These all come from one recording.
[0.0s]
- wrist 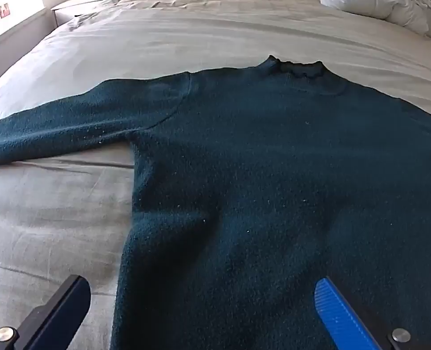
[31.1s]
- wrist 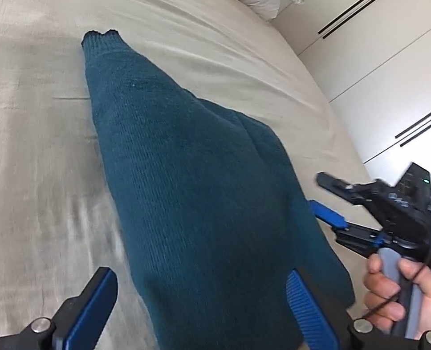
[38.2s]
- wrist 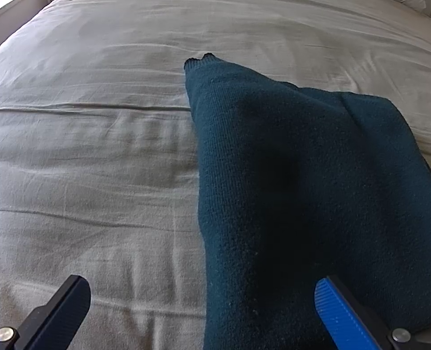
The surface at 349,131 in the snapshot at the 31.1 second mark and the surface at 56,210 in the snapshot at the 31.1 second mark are 66 inches apart.
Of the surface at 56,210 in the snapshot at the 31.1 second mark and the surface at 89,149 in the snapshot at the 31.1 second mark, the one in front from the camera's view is the surface at 56,210 in the snapshot at the 31.1 second mark.
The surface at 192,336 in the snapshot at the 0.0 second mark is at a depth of 6 inches.
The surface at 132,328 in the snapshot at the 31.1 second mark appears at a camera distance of 6 inches.
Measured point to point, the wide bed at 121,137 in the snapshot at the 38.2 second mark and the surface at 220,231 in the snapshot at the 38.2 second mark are 7 inches apart.
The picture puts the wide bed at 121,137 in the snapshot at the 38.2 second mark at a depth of 11 inches.
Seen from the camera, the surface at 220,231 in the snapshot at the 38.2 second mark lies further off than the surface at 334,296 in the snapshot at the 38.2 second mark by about 3 inches.
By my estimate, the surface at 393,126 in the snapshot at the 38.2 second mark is 10 inches from the camera.
